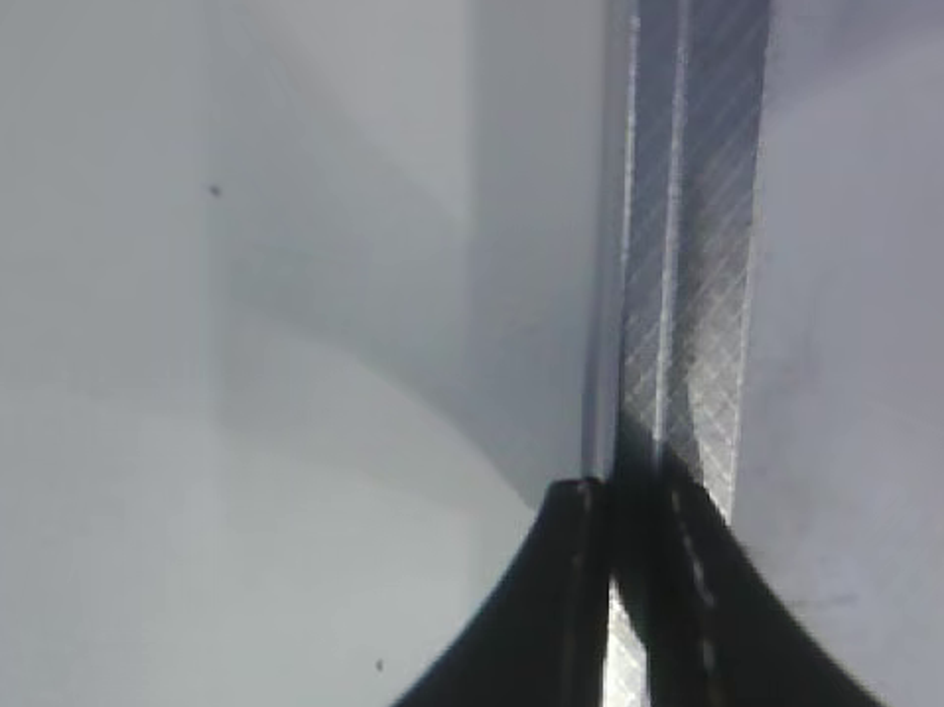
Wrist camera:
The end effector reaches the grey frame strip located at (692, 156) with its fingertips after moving 0.6 centimetres right, 5.3 centimetres up and 0.5 centimetres forward.
